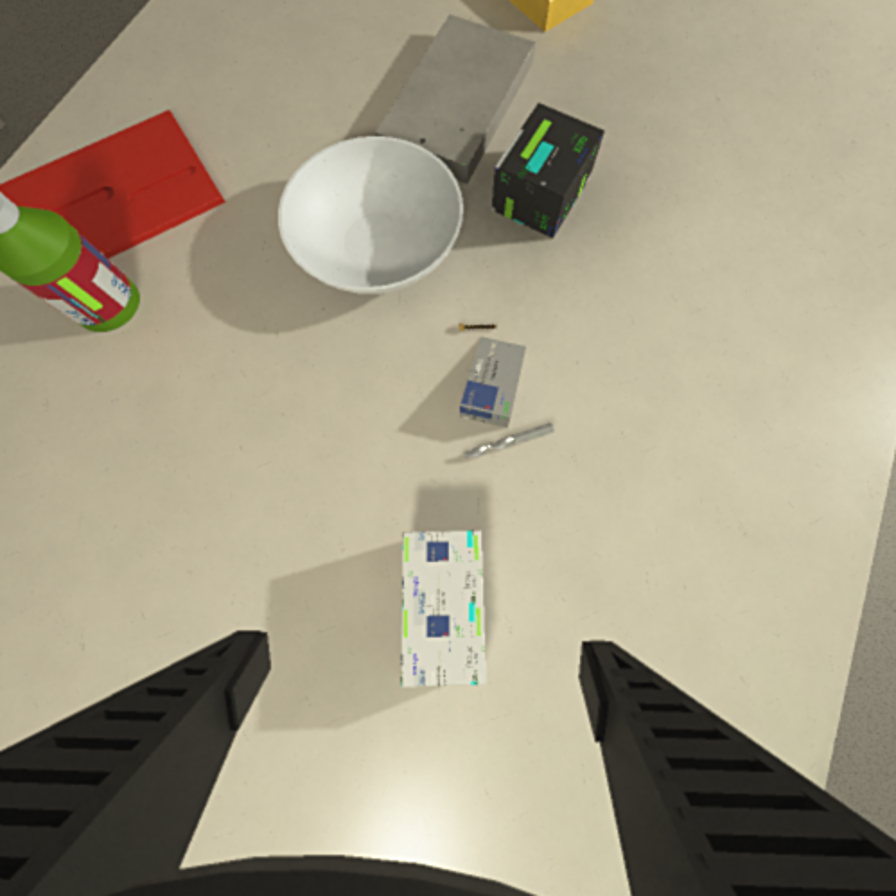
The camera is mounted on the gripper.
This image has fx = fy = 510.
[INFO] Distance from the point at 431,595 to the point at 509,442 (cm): 15
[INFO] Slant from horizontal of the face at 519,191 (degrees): 90
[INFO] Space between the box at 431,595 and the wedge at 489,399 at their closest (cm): 10
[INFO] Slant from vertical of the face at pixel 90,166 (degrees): 90
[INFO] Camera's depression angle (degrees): 75
